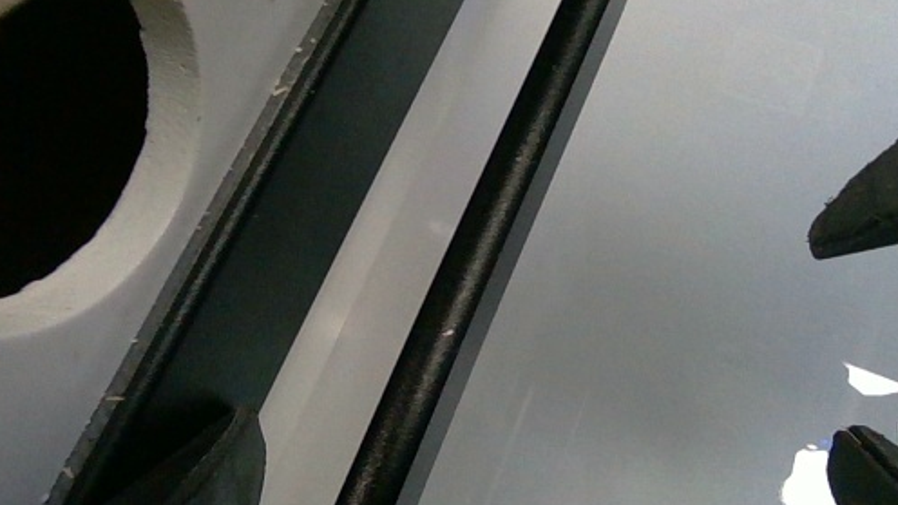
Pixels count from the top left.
Lateral shift needed to align the end effector with the drawer at (243, 28) (inches)? Return JSON. Use signs: + is right. Answer: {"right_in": -1.4}
Along the approach direction, how far must the gripper still advance to reach the drawer at (243, 28) (inches)? Return JSON. Answer: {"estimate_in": 0.5}
What's the forward offset of the black bar handle at (495, 234) from the fingertips along the tool axis (inches)? Return JSON. Answer: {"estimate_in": 0.2}
Are you pointing at the black bar handle at (495, 234) closely enough that the miss is under 0.5 in? Return JSON. Answer: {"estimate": false}
